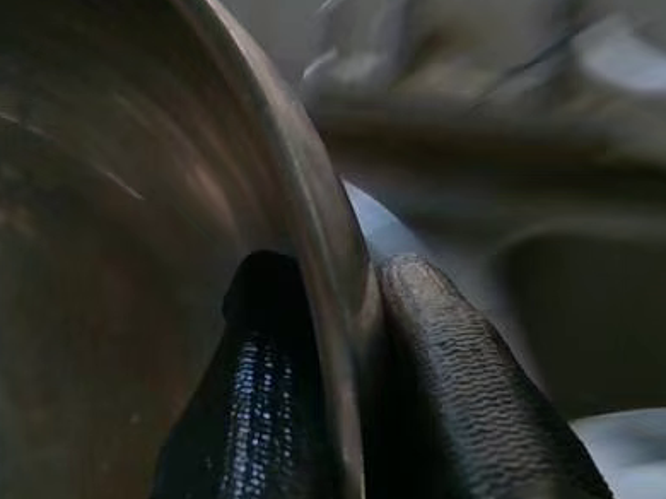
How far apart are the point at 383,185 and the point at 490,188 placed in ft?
0.229

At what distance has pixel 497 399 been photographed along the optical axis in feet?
0.220

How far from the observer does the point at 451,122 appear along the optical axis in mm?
360

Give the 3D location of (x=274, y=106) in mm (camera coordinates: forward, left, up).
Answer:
(68, 6, 14)

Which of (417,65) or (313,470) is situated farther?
(417,65)

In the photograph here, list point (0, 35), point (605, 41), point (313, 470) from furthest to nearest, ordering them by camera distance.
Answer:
point (605, 41) > point (0, 35) > point (313, 470)

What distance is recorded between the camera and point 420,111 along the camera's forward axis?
0.358 metres

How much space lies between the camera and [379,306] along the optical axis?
0.080m

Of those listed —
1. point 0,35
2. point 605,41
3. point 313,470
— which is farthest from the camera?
point 605,41

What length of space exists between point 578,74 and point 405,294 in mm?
301

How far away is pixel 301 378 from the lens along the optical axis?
0.069 m

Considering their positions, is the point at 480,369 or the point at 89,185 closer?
the point at 480,369

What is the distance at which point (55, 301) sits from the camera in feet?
0.418

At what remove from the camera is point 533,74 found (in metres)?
0.353

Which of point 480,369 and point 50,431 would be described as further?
point 50,431

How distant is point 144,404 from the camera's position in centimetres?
11.8

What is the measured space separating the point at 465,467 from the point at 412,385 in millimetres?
12

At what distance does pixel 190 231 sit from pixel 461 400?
0.208ft

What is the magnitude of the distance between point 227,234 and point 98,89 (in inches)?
1.39

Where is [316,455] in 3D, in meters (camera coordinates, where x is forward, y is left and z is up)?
(0.063, 0.002, -0.019)

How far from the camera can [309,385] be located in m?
0.068

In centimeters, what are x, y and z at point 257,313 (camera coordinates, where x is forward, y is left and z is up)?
(7.5, 0.8, -0.7)

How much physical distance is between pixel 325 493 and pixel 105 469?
72 millimetres
